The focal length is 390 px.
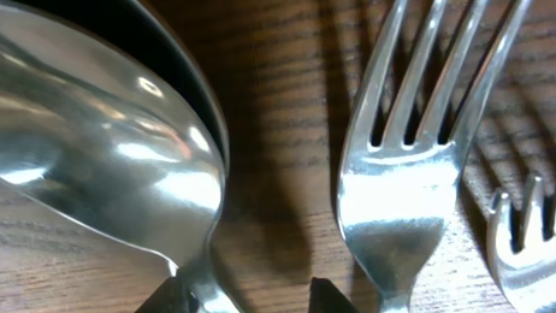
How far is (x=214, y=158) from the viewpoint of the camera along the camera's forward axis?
0.266 feet

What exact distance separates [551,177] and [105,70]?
96mm

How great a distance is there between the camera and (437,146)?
8.3cm

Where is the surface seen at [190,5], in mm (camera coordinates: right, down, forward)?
(-17, -29, 74)

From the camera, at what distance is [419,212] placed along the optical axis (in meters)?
0.090

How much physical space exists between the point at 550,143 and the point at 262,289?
2.96 inches

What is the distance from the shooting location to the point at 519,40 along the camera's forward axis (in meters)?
0.078

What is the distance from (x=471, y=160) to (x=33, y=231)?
109 millimetres

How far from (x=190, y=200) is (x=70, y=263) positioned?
0.045 meters

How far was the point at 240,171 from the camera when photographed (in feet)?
0.294

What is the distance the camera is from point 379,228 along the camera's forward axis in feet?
0.301

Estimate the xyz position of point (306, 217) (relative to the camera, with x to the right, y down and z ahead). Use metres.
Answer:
(0.007, 0.015, 0.095)

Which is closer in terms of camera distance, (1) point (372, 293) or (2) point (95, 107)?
(2) point (95, 107)

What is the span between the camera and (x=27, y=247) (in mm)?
100

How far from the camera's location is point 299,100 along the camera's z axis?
8.2 centimetres

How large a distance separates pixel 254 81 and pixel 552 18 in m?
0.057

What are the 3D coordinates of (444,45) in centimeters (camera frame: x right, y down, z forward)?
(3.2, -2.2, 7.8)

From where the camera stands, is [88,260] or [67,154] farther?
[88,260]

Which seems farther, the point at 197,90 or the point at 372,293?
the point at 372,293

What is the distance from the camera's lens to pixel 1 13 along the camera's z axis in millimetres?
62

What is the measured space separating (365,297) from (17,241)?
0.310ft
